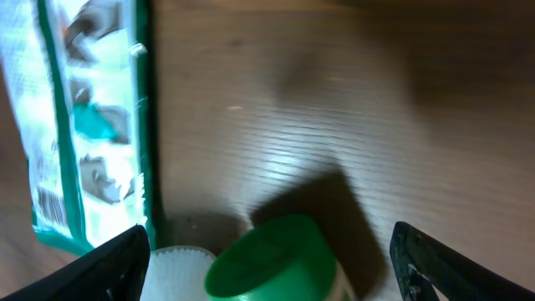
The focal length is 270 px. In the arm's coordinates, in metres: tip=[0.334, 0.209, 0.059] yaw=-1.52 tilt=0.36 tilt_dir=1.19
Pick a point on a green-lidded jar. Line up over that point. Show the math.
Green-lidded jar: pixel (279, 266)
Spot straight below the gripper: (304, 178)
Gap right in the image: about -0.001 m
Gap up in the image: about -0.027 m
Image right, in the arm's axes = (cos(yaw), sin(yaw)) = (cos(-1.52), sin(-1.52)) = (0.051, -0.999)
Image up, in the arm's axes = (-sin(yaw), cos(yaw)) = (0.999, 0.051)
Move = gap right * image right + gap up * image up = -0.001 * (0.051, -0.999) + (-0.027) * (0.999, 0.051) = (-0.027, 0.000) m
Target = tip + move = (0.334, 0.209) + (-0.027, 0.000) = (0.307, 0.209) m
Distance to move = sqrt((-0.027)^2 + 0.000^2) = 0.027 m
Already lined up (within 0.02 m)? 0.027 >= 0.02, so no
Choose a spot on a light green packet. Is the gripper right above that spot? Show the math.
Light green packet: pixel (80, 111)
Spot straight below the gripper: (304, 178)
Gap right in the image: about -0.144 m
Gap up in the image: about 0.035 m
Image right, in the arm's axes = (cos(yaw), sin(yaw)) = (cos(-1.52), sin(-1.52)) = (0.051, -0.999)
Image up, in the arm's axes = (-sin(yaw), cos(yaw)) = (0.999, 0.051)
Move = gap right * image right + gap up * image up = -0.144 * (0.051, -0.999) + 0.035 * (0.999, 0.051) = (0.028, 0.146) m
Target = tip + move = (0.334, 0.209) + (0.028, 0.146) = (0.362, 0.355) m
Distance to move = sqrt(0.028^2 + 0.146^2) = 0.149 m
Lined up (within 0.02 m)? 0.149 >= 0.02, so no
